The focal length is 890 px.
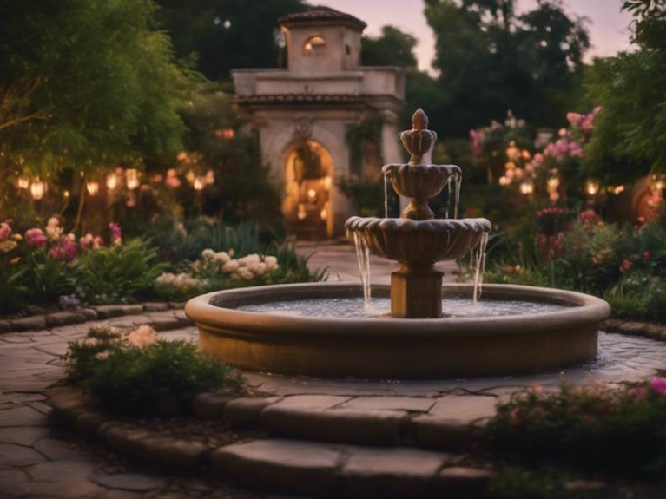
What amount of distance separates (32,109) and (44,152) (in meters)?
0.82

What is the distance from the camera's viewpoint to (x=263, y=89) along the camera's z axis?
28786 millimetres

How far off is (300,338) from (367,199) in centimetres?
2081

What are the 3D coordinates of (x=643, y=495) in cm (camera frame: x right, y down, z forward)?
(154, 122, 440)

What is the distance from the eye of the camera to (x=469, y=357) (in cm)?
692

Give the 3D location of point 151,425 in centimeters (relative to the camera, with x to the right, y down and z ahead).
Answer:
(-120, 117, 595)

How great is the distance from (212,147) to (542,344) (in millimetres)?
18749

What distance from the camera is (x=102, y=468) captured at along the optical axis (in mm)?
5574

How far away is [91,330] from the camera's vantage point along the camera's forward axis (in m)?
7.53

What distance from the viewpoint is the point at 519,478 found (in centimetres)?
460

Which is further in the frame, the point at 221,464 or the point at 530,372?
the point at 530,372

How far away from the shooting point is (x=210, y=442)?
18.4 ft

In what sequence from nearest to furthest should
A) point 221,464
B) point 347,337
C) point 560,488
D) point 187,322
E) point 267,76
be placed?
1. point 560,488
2. point 221,464
3. point 347,337
4. point 187,322
5. point 267,76

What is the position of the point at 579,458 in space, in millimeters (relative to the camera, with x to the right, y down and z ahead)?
(1370, 1163, 4931)

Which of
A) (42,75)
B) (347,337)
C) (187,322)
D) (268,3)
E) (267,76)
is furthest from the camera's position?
(268,3)

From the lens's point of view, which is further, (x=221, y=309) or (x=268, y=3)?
(x=268, y=3)

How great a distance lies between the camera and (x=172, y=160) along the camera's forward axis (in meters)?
20.5

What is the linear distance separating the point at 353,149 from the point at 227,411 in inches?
896

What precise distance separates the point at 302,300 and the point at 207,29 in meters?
27.3

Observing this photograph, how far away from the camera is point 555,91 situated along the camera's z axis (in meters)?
38.3

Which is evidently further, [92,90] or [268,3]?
[268,3]

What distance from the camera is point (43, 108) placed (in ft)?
44.0

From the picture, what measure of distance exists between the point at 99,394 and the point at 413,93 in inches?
1375
